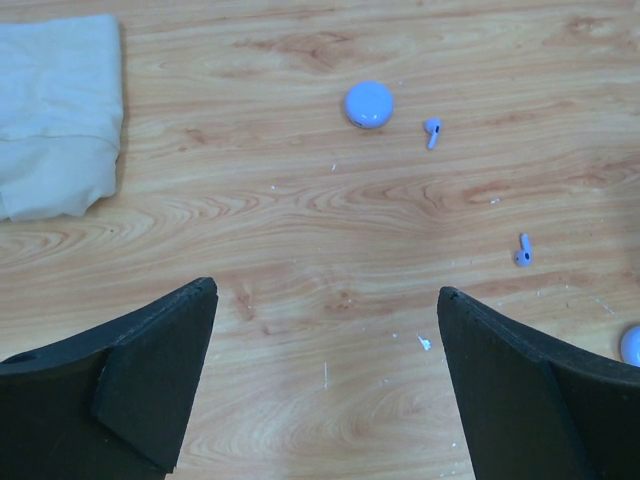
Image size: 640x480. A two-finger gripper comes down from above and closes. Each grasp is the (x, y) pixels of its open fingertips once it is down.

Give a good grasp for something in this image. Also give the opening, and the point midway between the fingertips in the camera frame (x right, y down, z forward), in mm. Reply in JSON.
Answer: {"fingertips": [[415, 135], [449, 135]], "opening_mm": 35, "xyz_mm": [111, -113, 406]}

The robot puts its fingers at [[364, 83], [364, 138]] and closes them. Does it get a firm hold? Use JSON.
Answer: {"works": true}

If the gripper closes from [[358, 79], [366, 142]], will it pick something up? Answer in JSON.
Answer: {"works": true}

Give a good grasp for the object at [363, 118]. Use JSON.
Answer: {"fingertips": [[335, 103], [400, 116]]}

